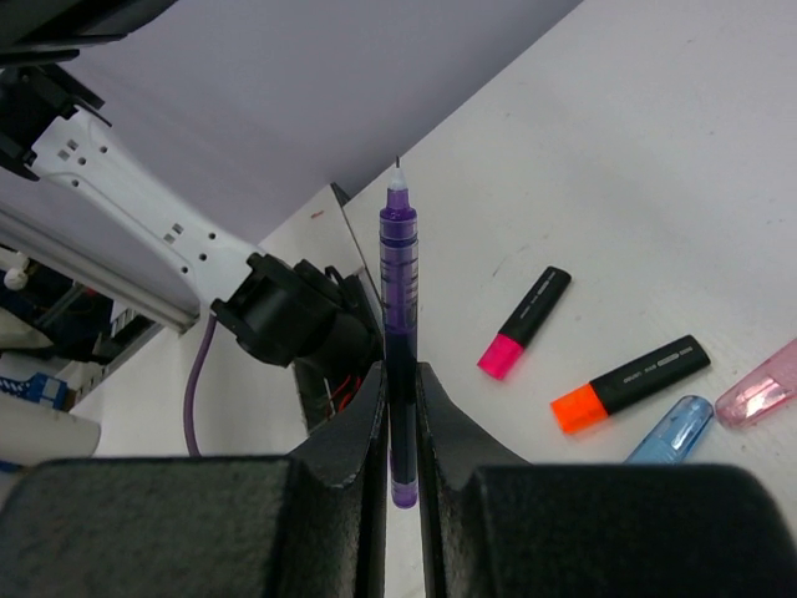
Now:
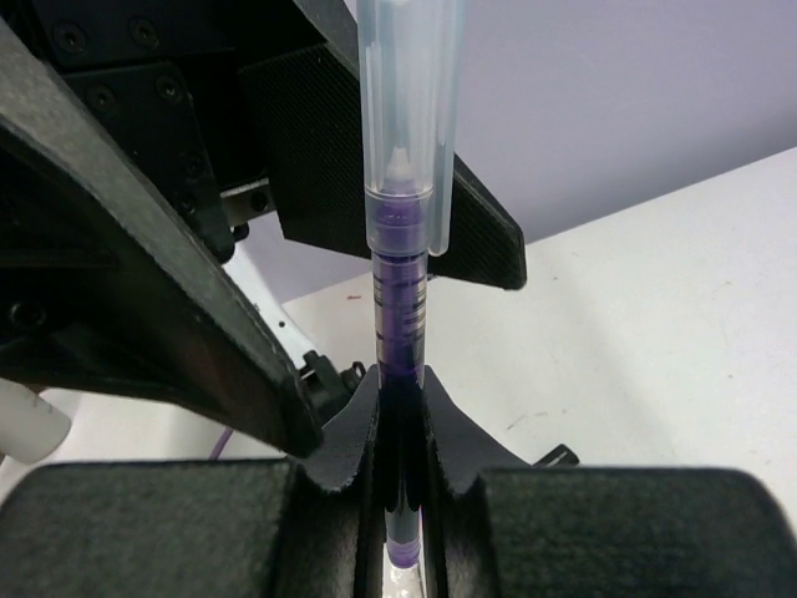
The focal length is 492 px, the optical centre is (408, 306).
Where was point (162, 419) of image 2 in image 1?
[174, 393]
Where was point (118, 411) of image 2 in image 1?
[136, 401]
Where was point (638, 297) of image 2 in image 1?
[596, 96]
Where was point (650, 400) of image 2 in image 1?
[631, 190]
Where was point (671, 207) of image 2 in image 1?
out of view
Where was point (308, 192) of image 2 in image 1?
out of view
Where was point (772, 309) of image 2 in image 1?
[745, 46]
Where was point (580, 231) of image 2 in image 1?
[522, 58]
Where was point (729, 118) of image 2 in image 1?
out of view
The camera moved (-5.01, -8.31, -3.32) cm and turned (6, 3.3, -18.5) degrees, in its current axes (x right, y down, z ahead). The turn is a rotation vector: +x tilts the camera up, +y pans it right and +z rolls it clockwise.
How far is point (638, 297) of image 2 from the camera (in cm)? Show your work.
In image 1: (596, 96)
Lens distortion: small
Corrected for the turn = (596, 96) rotated by (-6, -3.3, 18.5) degrees = (605, 219)
Shift in y = 219 − 297 = -78 px
Pixels from centre = 219 − 306 = -87 px
Depth = (focal length × move down − pixels from centre × move ahead) / shift = (492 × (-8.31) − (-87) × (-3.32)) / (-78) = (-4088.52 − 288.84) / (-78) = -4377.36 / (-78) = 56.1 cm
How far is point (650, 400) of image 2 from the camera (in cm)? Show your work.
In image 1: (631, 190)
Lens distortion: small
Corrected for the turn = (631, 190) rotated by (-6, -3.3, 18.5) degrees = (612, 314)
Shift in y = 314 − 400 = -86 px
Pixels from centre = 314 − 306 = 8 px
Depth = (focal length × move down − pixels from centre × move ahead) / shift = (492 × (-8.31) − 8 × (-3.32)) / (-86) = (-4088.52 − (-26.56)) / (-86) = -4061.96 / (-86) = 47.2 cm
